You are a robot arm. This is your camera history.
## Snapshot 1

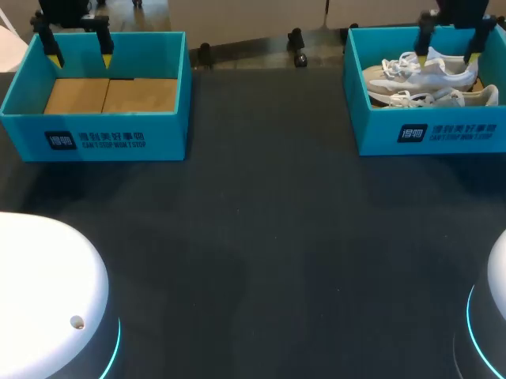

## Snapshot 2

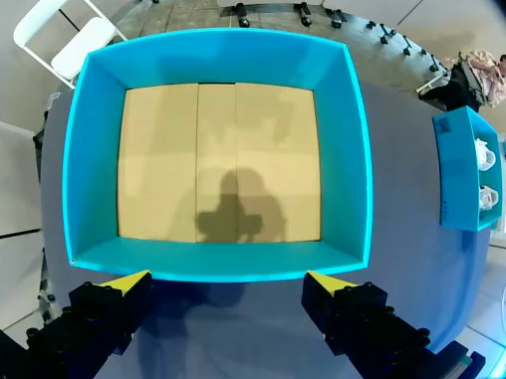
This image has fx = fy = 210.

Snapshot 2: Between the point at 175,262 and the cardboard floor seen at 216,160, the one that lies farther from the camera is the cardboard floor seen at 216,160.
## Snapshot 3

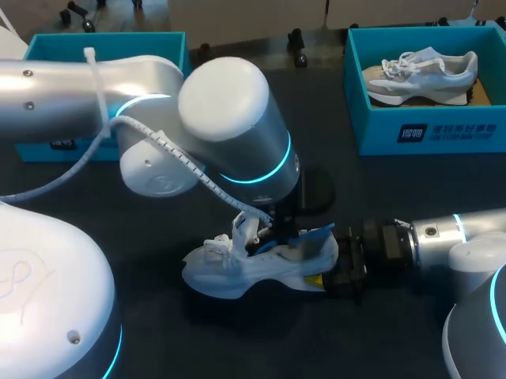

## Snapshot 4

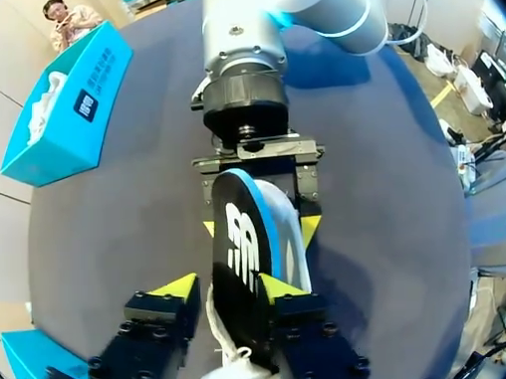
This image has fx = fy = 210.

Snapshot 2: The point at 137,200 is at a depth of twelve inches.
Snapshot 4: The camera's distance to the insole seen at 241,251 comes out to five inches.
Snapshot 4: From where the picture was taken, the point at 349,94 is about eleven inches away.
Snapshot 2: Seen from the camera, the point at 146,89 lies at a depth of thirteen inches.
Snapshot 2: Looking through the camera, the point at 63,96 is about twelve inches away.
